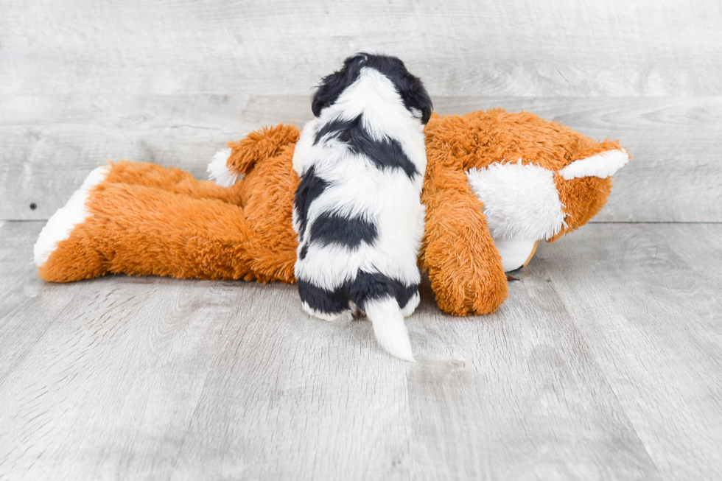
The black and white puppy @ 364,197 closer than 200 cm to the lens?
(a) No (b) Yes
(b) Yes
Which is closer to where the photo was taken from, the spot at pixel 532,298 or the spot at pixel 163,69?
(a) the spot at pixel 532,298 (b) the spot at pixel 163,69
(a) the spot at pixel 532,298
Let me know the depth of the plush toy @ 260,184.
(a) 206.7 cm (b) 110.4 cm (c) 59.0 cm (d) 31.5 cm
(b) 110.4 cm
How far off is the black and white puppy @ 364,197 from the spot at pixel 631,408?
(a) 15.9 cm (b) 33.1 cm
(b) 33.1 cm
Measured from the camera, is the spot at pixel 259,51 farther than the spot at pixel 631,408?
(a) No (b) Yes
(b) Yes
